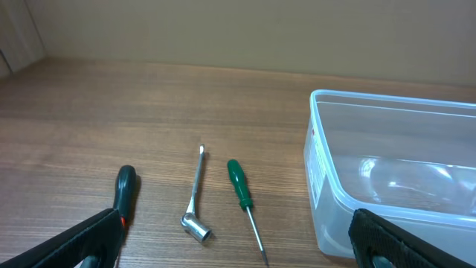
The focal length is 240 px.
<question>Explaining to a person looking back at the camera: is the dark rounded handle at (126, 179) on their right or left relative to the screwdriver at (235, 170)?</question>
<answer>right</answer>
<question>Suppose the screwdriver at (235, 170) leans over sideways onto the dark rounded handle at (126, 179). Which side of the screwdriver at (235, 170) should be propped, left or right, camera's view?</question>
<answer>left</answer>
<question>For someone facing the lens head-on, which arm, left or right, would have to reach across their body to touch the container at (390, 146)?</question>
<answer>right</answer>
